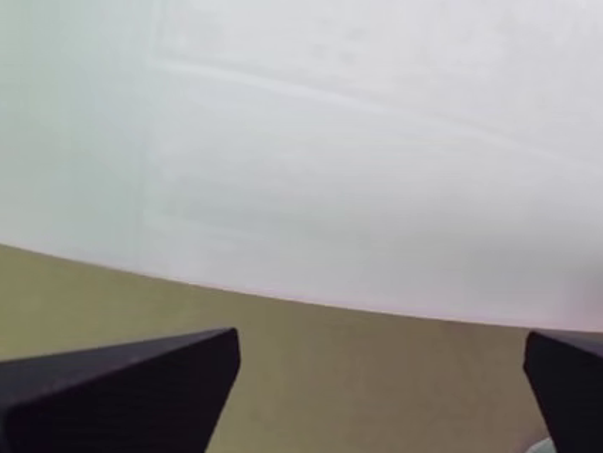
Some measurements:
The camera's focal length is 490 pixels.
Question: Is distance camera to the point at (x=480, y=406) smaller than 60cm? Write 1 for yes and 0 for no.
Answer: 1

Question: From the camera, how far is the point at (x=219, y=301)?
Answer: 51.7cm

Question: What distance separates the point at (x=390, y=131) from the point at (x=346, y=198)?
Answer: 8.3cm

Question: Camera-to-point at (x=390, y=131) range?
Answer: 45.1cm

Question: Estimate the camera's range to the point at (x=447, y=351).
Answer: 53.4cm

